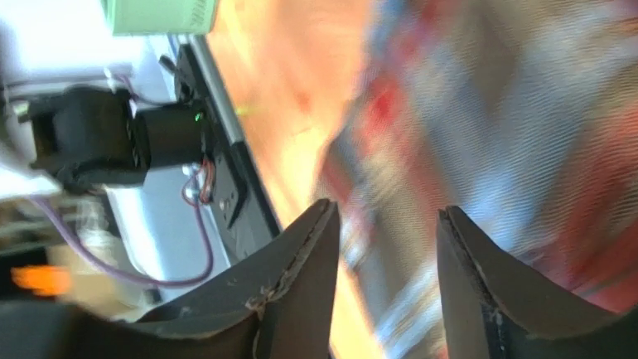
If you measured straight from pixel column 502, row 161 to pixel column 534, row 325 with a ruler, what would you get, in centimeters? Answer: 12.9 centimeters
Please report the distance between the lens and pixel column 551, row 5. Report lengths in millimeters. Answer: 156 millimeters
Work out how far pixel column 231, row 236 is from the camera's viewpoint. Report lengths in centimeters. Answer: 55.4 centimeters
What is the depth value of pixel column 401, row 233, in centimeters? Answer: 24.4 centimeters
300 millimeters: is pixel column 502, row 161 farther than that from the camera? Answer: No
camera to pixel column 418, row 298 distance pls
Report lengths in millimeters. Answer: 235 millimeters
